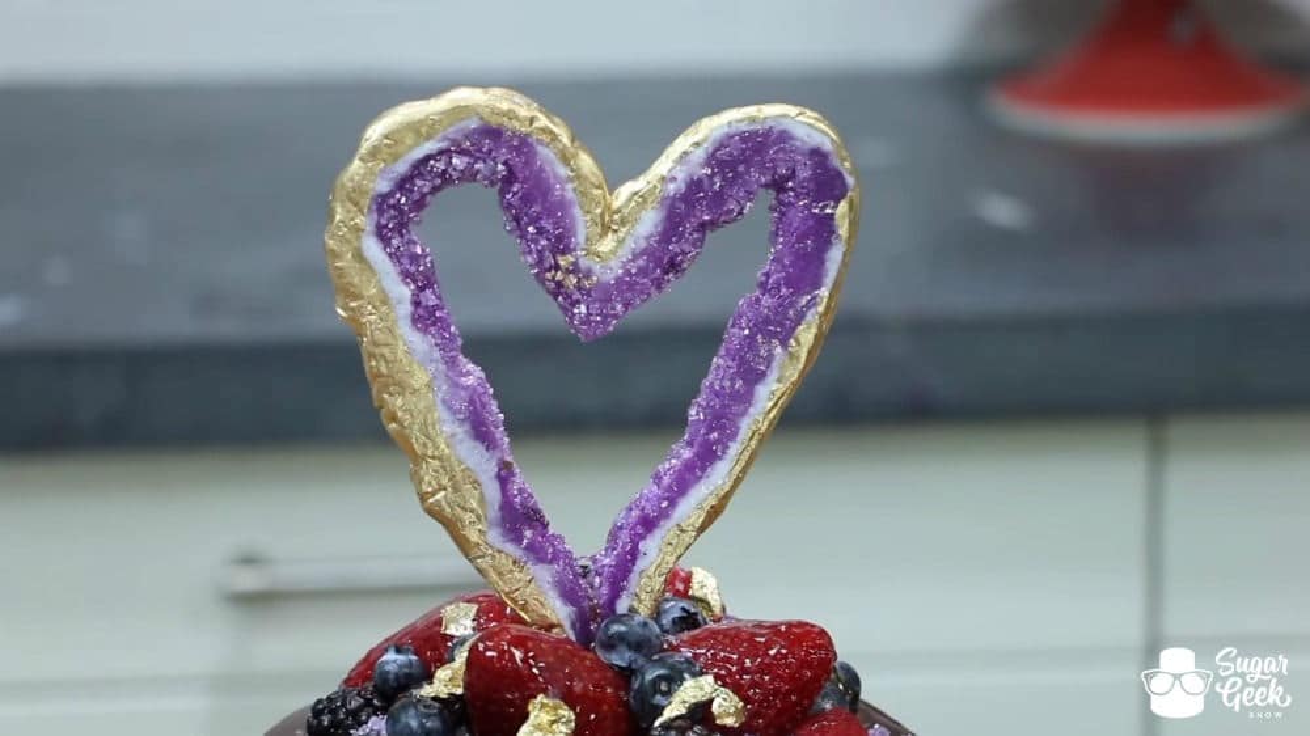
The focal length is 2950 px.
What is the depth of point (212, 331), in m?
0.935
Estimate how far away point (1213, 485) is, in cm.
98.2
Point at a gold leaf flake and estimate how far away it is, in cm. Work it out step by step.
Position in the image: (702, 694)
Opposite edges: (668, 701), (744, 703)
Span in the image = sqrt((744 - 668)^2 + (703 - 701)^2) = 76 px
True span: about 1.6 cm
Distance from the camera = focal length * true span / span in the image = 2950 * 1.6 / 76 = 62.1 cm
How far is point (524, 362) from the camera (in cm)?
93.4
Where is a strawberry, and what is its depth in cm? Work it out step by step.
Position in the image: (432, 635)
Opposite edges: (342, 681), (505, 603)
Span in the image = sqrt((505 - 342)^2 + (681 - 603)^2) = 181 px
True span: about 4.1 cm
Distance from the camera = focal length * true span / span in the image = 2950 * 4.1 / 181 = 66.8 cm
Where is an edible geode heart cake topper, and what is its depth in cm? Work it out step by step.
Position in the image: (590, 300)
Opposite edges: (421, 500), (782, 108)
Span in the image = sqrt((782 - 421)^2 + (500 - 108)^2) = 533 px
True span: about 11.8 cm
Distance from the camera = focal length * true span / span in the image = 2950 * 11.8 / 533 = 65.3 cm
